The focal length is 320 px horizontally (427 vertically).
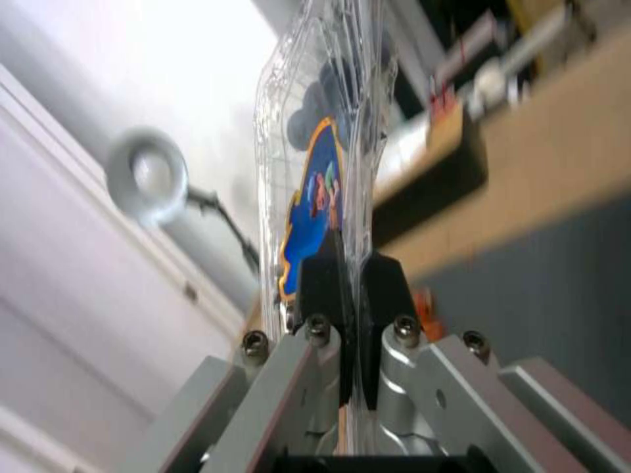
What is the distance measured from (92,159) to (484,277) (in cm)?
97.2

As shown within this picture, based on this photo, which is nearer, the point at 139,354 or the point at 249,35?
the point at 249,35

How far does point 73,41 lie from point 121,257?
0.435m

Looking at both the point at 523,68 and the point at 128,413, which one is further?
the point at 128,413

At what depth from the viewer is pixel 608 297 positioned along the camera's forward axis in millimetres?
278

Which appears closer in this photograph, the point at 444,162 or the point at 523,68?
the point at 444,162

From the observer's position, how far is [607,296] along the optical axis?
10.98 inches

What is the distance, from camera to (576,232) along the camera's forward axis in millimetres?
332

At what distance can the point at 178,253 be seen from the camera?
0.969m

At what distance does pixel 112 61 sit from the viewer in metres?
0.802

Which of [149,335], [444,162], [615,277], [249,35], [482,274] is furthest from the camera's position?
[149,335]

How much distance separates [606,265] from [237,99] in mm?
683

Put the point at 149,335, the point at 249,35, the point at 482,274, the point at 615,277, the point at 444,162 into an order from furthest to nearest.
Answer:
the point at 149,335, the point at 249,35, the point at 444,162, the point at 482,274, the point at 615,277

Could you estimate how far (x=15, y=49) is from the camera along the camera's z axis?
0.891 metres

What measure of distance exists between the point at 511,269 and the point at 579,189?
0.100 metres

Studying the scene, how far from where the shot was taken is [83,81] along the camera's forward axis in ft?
2.858

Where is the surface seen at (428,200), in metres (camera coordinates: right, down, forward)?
(0.180, -0.050, 0.511)

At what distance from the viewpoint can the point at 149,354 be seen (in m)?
1.005

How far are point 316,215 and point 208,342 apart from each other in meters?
0.946

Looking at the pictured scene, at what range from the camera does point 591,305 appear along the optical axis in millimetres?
284

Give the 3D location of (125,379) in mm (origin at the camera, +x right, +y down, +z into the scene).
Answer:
(-623, 339, 1038)

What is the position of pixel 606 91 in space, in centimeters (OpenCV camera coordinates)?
(37.5, -14.6, 40.7)

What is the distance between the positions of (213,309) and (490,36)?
3.553 feet
